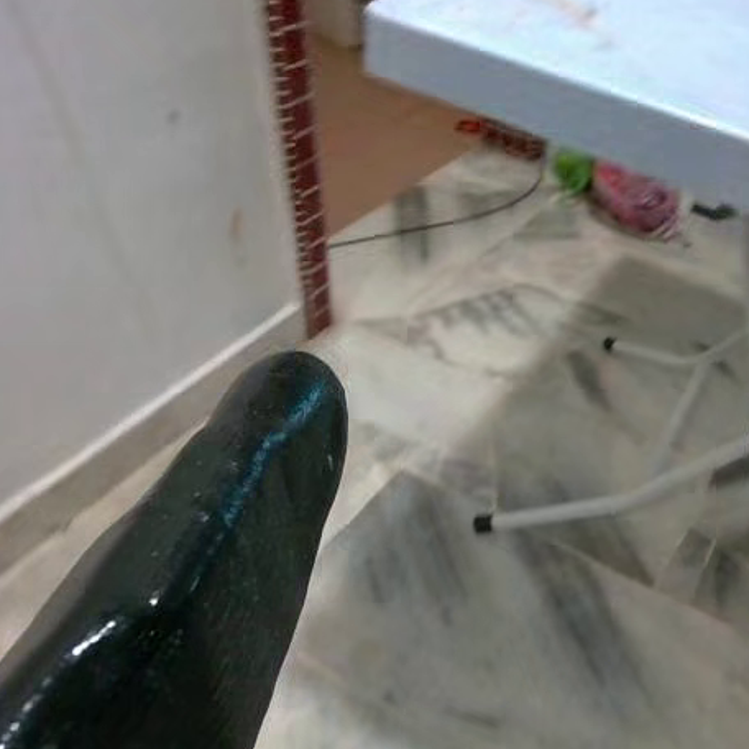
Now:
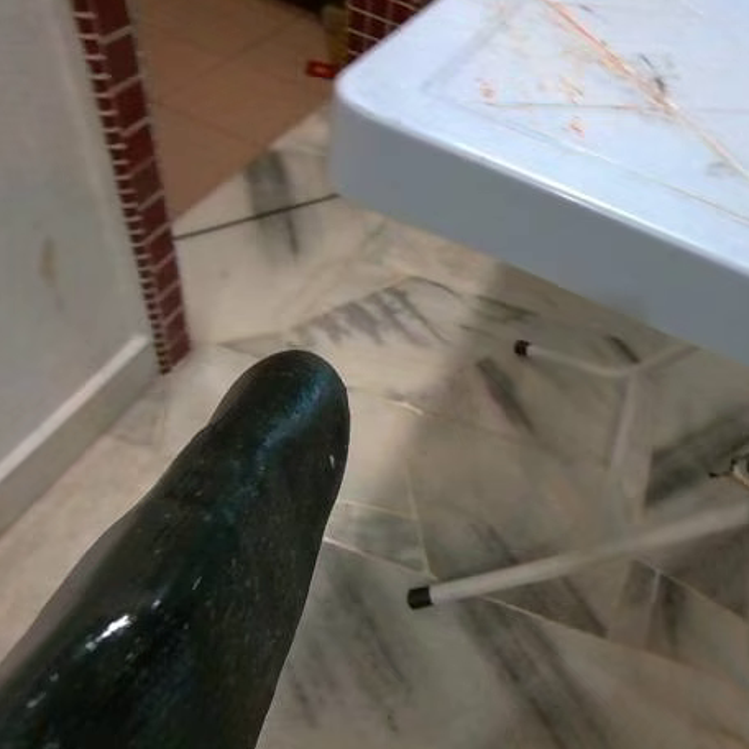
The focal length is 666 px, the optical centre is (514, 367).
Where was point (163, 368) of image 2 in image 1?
[308, 334]
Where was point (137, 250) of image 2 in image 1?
[297, 229]
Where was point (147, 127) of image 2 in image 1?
[310, 133]
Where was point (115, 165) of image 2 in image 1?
[288, 159]
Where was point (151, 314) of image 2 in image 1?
[304, 284]
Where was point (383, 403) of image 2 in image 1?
[480, 377]
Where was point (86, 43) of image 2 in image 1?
[277, 69]
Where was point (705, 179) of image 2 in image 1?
[591, 51]
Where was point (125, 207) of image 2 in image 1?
[292, 193]
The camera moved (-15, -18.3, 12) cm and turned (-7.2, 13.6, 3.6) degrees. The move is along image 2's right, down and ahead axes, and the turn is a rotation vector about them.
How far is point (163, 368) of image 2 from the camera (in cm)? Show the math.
In image 1: (308, 334)
Lens distortion: small
Corrected for the turn = (308, 334) rotated by (7.2, -13.6, -3.6) degrees = (108, 260)
Shift in y = 260 − 368 = -108 px
Pixels from centre = 260 − 367 = -107 px
Depth = (focal length × move down − pixels from centre × move ahead) ÷ shift = (666 × (-18.3) − (-107) × 12) ÷ (-108) = (-12187.8 − (-1284)) ÷ (-108) = -10903.8 ÷ (-108) = 101.0 cm
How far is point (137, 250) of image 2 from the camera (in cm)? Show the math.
In image 1: (297, 229)
Lens distortion: small
Corrected for the turn = (297, 229) rotated by (7.2, -13.6, -3.6) degrees = (78, 138)
Shift in y = 138 − 250 = -112 px
Pixels from centre = 138 − 367 = -229 px
Depth = (focal length × move down − pixels from centre × move ahead) ÷ shift = (666 × (-18.3) − (-229) × 12) ÷ (-112) = (-12187.8 − (-2748)) ÷ (-112) = -9439.8 ÷ (-112) = 84.3 cm
